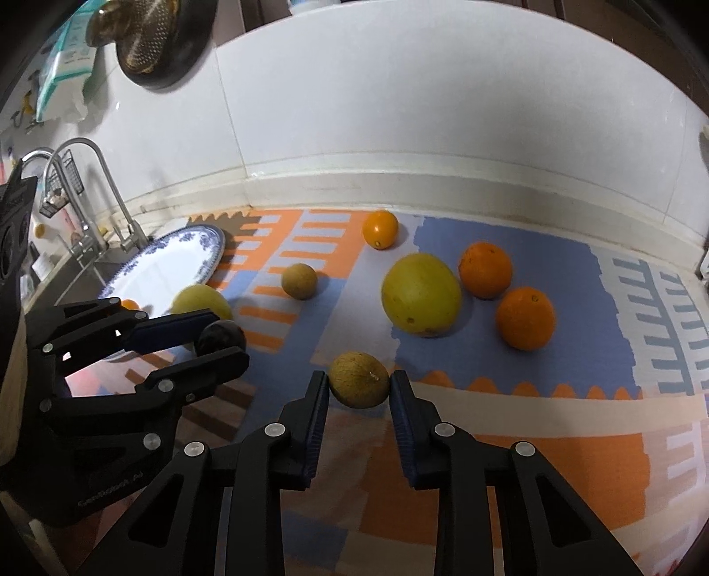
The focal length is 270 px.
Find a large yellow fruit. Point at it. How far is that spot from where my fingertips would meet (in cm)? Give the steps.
Where the fingertips would meet: at (361, 380), depth: about 12.9 cm
Large yellow fruit: at (422, 297), depth: about 14.4 cm
Forward = object depth - fingertip depth = 14.4 - 12.9 = 1.5 cm
Right of the fingertips: about 3.3 cm
Down from the fingertips: about -4.1 cm
Straight-line distance = sqrt(forward^2 + right^2 + down^2) = sqrt(1.5^2 + 3.3^2 + (-4.1)^2) = 5.5 cm
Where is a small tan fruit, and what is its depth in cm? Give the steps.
Location: (299, 278)
Opposite edges: (281, 281), (317, 281)
Size in the image = 317 - 281 = 36 px
Real size: about 2.8 cm
Depth = focal length * real size / size in the image = 270 * 2.8 / 36 = 21.0 cm
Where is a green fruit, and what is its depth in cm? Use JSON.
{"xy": [198, 297], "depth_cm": 16.4}
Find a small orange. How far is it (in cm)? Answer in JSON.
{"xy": [525, 317], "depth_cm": 13.7}
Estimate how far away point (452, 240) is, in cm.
23.6
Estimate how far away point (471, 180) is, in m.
0.247
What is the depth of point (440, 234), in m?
0.245
